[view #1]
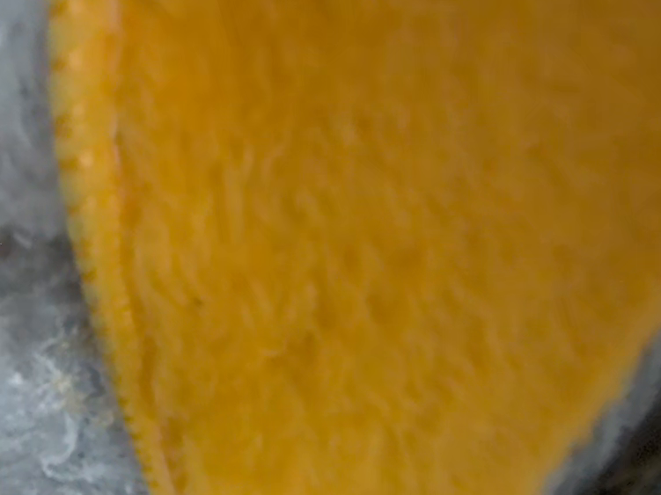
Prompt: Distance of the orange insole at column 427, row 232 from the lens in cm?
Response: The depth is 6.9 centimetres.

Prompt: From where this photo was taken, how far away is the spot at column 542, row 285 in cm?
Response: About 7.7 centimetres from the camera.

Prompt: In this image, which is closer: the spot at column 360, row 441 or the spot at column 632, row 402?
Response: It looks like the spot at column 360, row 441 is nearer.

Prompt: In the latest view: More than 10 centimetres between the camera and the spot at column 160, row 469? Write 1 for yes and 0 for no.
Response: 0

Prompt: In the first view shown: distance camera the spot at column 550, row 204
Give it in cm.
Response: 7.4 centimetres, roughly.

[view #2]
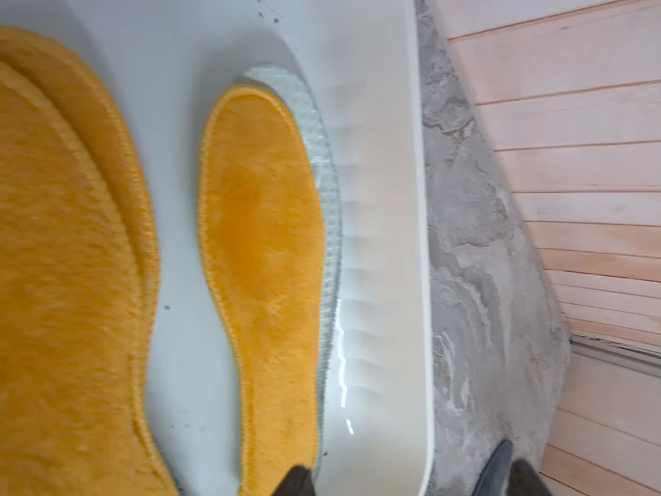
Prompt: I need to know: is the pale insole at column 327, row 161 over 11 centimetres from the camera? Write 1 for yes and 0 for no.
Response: 1

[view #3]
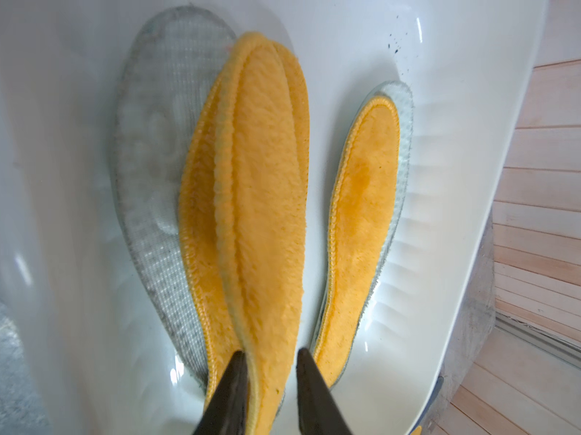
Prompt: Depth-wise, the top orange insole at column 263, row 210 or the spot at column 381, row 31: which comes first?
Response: The nearer one is the top orange insole at column 263, row 210.

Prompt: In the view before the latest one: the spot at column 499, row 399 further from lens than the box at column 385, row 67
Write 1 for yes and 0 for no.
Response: 1

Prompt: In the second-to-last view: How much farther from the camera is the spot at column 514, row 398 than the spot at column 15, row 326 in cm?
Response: About 38.7 centimetres.

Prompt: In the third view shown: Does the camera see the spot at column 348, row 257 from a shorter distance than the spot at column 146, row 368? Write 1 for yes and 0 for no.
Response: 0

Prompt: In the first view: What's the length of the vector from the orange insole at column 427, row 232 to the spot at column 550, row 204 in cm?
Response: Best guess: 1.3 centimetres.

